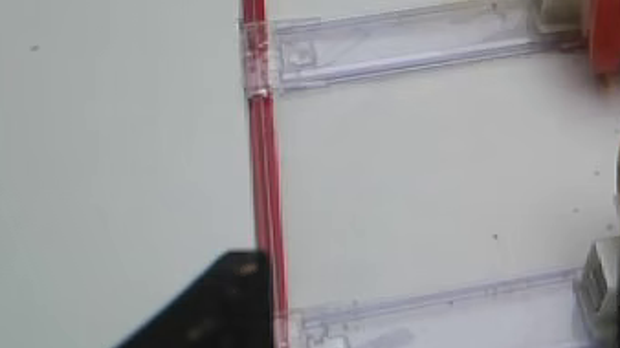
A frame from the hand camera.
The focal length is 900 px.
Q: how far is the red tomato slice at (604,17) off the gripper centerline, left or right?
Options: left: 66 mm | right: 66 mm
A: right: 66 mm
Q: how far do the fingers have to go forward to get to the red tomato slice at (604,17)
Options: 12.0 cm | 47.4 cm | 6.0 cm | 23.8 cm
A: 23.8 cm
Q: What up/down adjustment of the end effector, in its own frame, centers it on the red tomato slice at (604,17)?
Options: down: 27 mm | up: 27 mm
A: down: 27 mm
